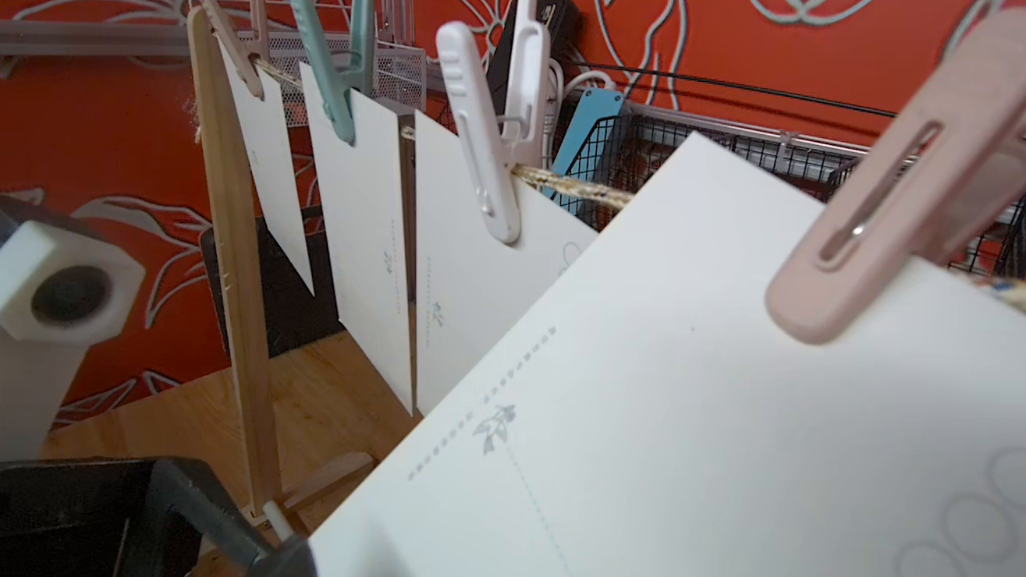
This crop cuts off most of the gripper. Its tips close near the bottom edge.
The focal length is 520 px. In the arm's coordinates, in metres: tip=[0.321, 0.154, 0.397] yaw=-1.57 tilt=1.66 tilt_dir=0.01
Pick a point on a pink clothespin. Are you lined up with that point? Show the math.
Pink clothespin: pixel (219, 18)
Where the gripper would land if it went straight down: (563, 560)
Error right in the picture ≈ -0.199 m
Error up in the picture ≈ 0.245 m
Picture right, in the arm's axes = (cos(yaw), sin(yaw)) = (cos(-1.57), sin(-1.57)) = (0.001, -1.000)
Picture up, in the arm's axes = (-sin(yaw), cos(yaw)) = (1.000, 0.001)
Move = error right * picture right + error up * picture up = -0.199 * (0.001, -1.000) + 0.245 * (1.000, 0.001) = (0.245, 0.199) m
Goal = tip + move = (0.321, 0.154) + (0.245, 0.199) = (0.566, 0.353) m
Distance to move = sqrt(0.245^2 + 0.199^2) = 0.316 m
Lined up (within 0.02 m)? 0.316 >= 0.02, so no
